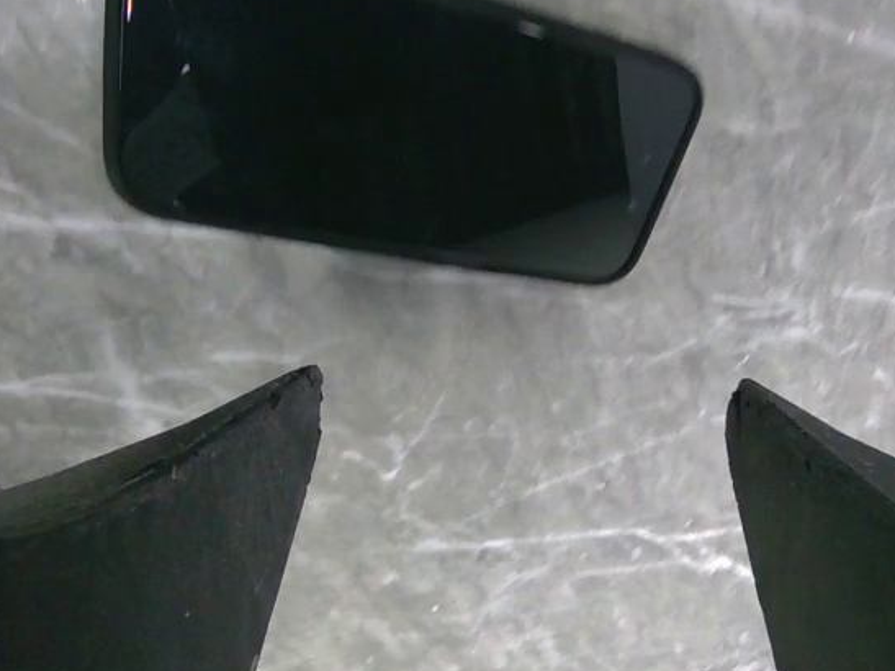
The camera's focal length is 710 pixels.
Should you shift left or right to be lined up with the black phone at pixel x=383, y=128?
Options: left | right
left
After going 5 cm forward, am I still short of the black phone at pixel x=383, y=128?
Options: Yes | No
Yes
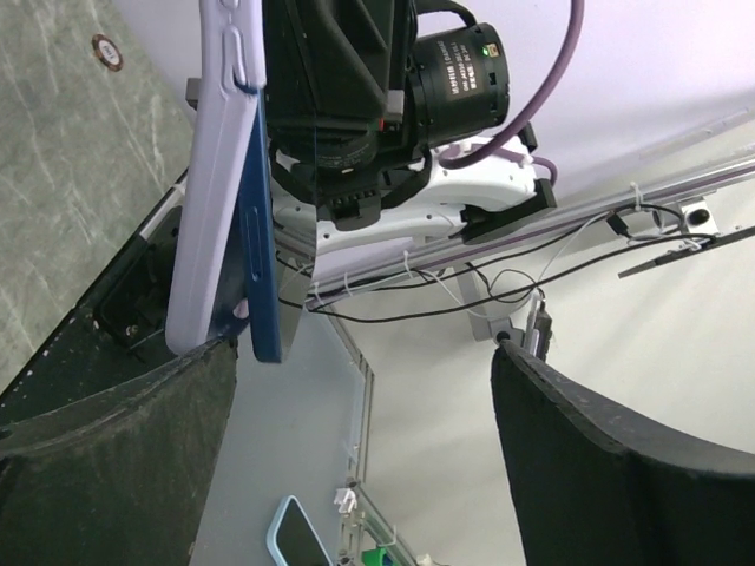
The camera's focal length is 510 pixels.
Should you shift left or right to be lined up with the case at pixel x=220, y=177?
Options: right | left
left
